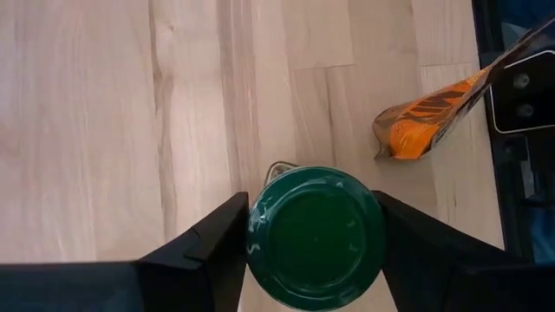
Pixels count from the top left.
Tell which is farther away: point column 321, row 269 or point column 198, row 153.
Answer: Point column 198, row 153.
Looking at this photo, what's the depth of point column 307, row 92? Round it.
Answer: About 8 inches.
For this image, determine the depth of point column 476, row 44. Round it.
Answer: About 8 inches.
